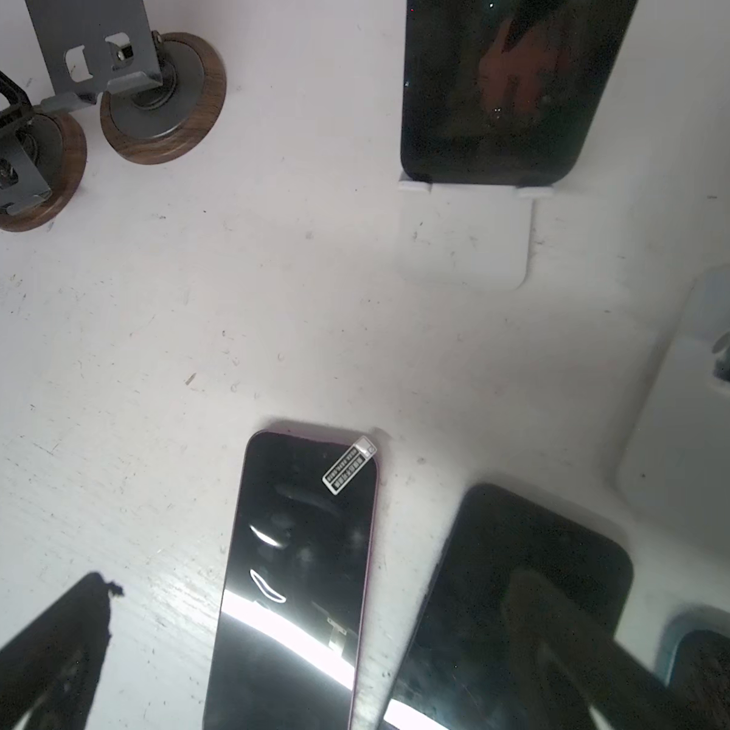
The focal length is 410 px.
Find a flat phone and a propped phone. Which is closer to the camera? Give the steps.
Flat phone: at (300, 507), depth ≈ 20.8 cm
Propped phone: at (489, 94), depth ≈ 15.6 cm
Compare the depths: 15.6 < 20.8
Closer: propped phone
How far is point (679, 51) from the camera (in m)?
0.217
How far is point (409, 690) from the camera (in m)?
0.186
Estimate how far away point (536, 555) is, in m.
0.182
